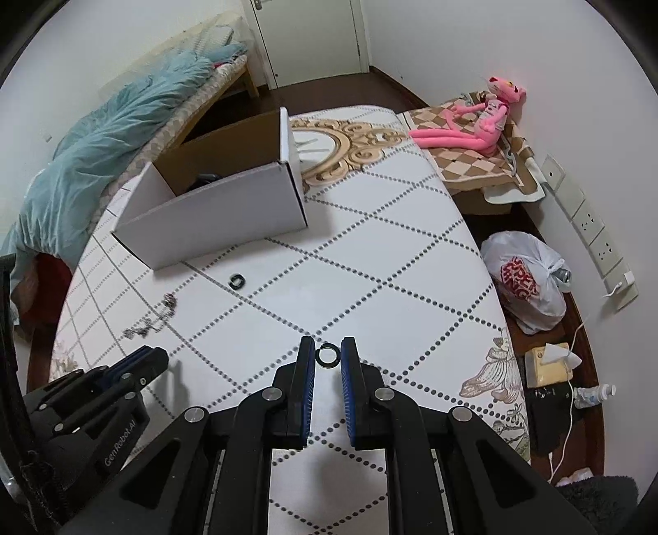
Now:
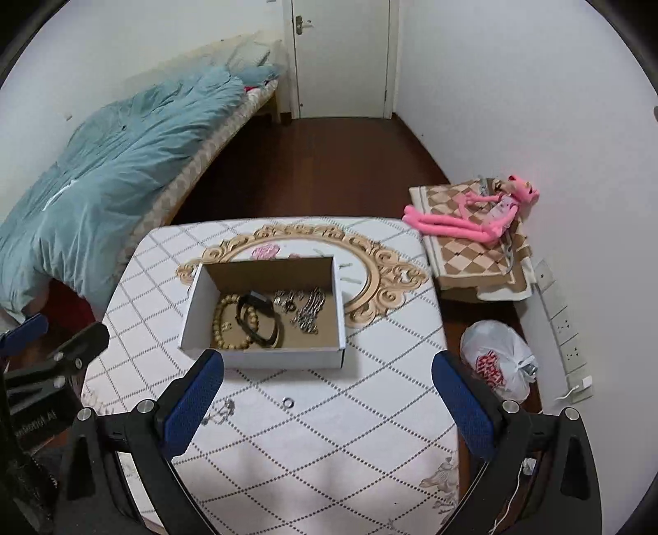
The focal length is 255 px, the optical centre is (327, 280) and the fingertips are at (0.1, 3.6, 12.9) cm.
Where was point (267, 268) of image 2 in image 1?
[215, 144]
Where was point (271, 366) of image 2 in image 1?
[215, 236]
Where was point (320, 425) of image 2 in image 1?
[282, 304]
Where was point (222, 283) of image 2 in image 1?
[171, 175]
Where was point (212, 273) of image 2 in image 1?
[160, 167]
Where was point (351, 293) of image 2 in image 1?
[316, 159]
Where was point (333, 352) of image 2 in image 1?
[275, 173]
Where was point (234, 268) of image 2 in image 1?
[181, 152]
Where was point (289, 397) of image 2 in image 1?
[238, 274]
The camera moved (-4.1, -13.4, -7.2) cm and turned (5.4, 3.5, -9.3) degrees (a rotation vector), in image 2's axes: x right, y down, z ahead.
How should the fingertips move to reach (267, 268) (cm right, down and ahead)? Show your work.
In image 1: (215, 144)
Lens distortion: too large to triangulate
Estimated depth ~ 31.7 cm
Right of the camera ~ -7.7 cm
Down from the camera ~ -1.4 cm
From the fingertips = (right, down, depth) - fingertips = (-7.7, -1.4, 31.7) - (0.1, 3.6, 12.9) = (-7.8, -5.0, 18.8) cm
Would closing now pinch that exact spot? no
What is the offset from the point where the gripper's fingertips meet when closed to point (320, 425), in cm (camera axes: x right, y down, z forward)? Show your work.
In image 1: (282, 304)
Lens distortion: too large to triangulate
Estimated depth ~ 25.2 cm
Right of the camera ~ -0.8 cm
Down from the camera ~ 16.3 cm
From the fingertips = (right, down, depth) - fingertips = (-0.8, 16.3, 25.2) - (0.1, 3.6, 12.9) = (-0.9, 12.7, 12.3) cm
Would closing now pinch that exact spot? no
